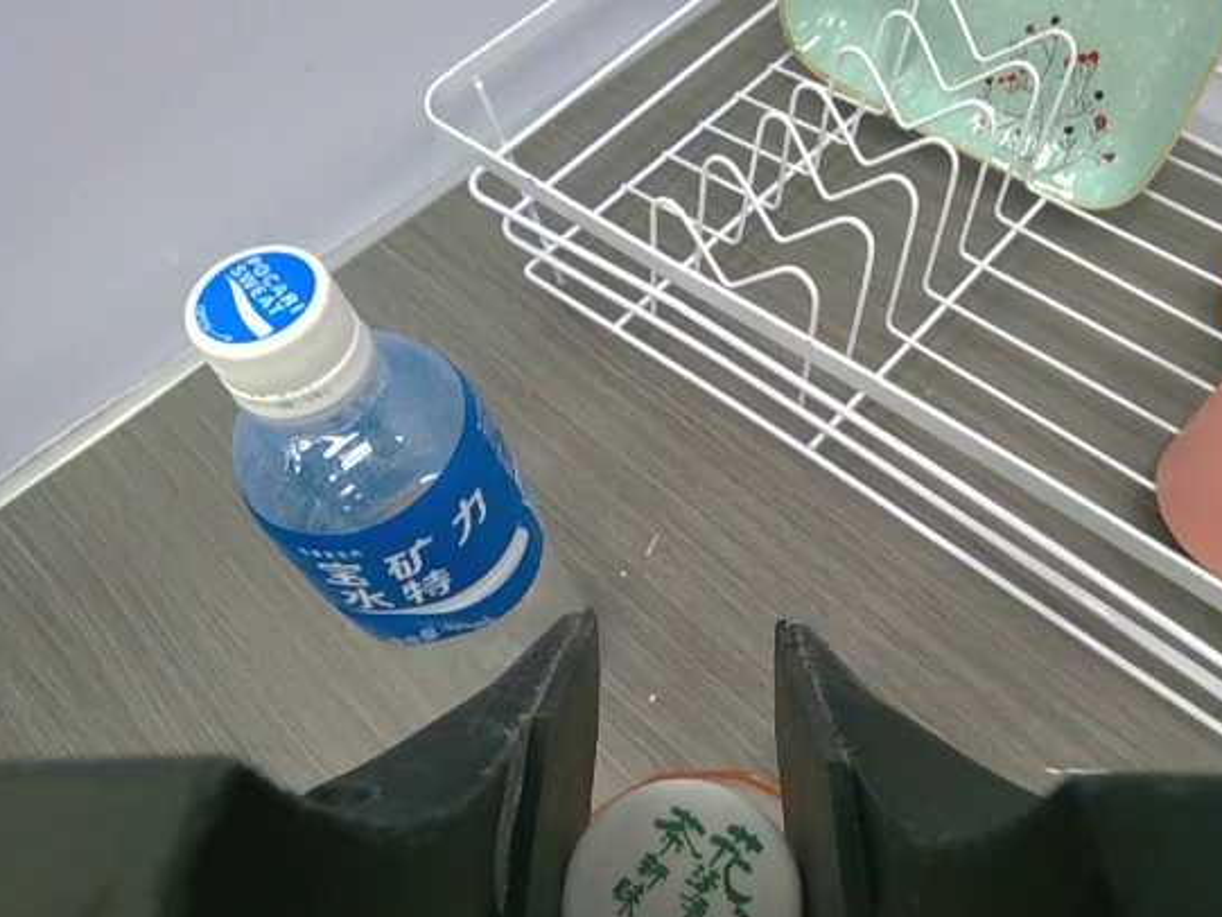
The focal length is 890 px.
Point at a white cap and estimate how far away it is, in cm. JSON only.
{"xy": [274, 326], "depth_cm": 17.1}
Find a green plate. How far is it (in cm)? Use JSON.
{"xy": [1121, 68], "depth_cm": 38.1}
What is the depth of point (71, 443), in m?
0.466
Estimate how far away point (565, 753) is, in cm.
11.1
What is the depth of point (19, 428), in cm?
46.7
